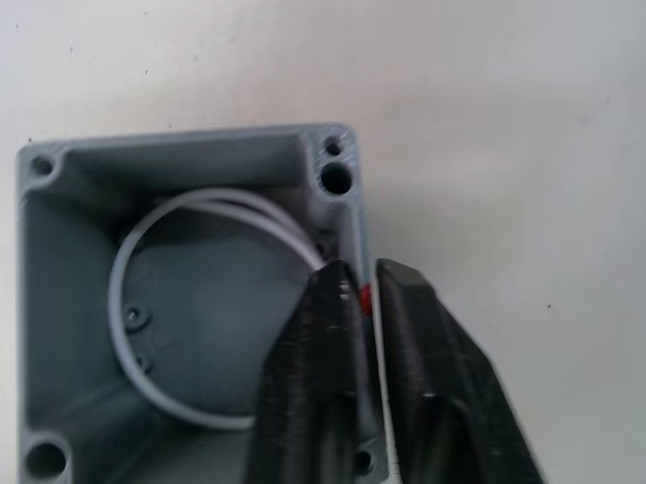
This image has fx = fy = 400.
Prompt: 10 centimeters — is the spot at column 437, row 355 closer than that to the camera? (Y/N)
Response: Y.

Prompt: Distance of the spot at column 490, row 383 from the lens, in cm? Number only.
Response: 6.3

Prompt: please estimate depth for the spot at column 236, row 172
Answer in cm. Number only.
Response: 10.3

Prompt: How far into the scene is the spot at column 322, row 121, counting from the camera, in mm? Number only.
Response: 130

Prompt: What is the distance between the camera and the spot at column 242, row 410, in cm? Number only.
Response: 11.0

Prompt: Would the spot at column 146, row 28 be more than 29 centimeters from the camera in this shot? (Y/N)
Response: N.

